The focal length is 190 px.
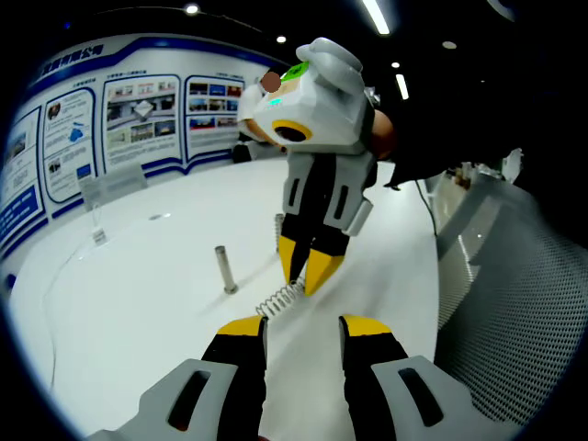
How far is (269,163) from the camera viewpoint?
3.930ft

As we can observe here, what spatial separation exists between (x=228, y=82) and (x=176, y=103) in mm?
807

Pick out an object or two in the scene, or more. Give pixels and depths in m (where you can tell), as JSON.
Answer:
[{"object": "pin", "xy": [221, 269], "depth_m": 0.191}, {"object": "mesh chair", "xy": [514, 302]}, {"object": "spring", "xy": [278, 297]}]

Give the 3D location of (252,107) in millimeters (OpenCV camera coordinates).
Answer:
(-337, -845, 1178)

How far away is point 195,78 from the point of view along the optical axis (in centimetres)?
155.1

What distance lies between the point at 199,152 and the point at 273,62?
202.1cm

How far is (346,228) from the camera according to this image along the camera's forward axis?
14.3cm

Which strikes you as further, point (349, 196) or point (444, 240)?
point (444, 240)

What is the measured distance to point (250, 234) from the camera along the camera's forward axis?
0.333 m

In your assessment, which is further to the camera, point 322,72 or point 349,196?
point 349,196

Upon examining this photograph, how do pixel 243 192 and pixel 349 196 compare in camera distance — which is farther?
pixel 243 192

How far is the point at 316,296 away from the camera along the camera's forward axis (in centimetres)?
20.6

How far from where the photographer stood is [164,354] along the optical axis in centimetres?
12.0

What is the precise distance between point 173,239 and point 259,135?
3.938ft

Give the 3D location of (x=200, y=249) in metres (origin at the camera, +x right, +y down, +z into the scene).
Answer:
(-0.160, 0.037, 0.287)

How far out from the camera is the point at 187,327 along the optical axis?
0.155m

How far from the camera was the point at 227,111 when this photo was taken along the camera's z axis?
2117mm

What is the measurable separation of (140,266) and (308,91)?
326 mm
